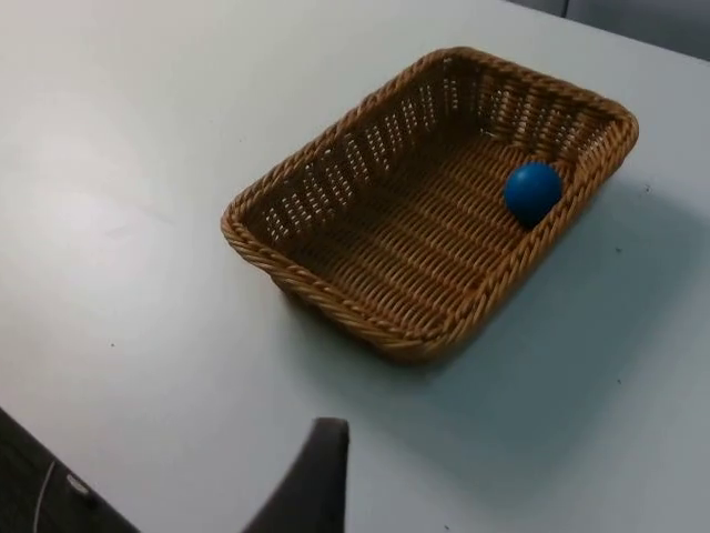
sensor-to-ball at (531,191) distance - 0.506 m
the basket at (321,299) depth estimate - 0.416 m
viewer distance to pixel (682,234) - 0.527 m
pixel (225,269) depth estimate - 0.515 m
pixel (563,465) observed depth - 0.406 m
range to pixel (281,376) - 0.451 m
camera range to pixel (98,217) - 0.555 m
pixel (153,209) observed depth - 0.559 m
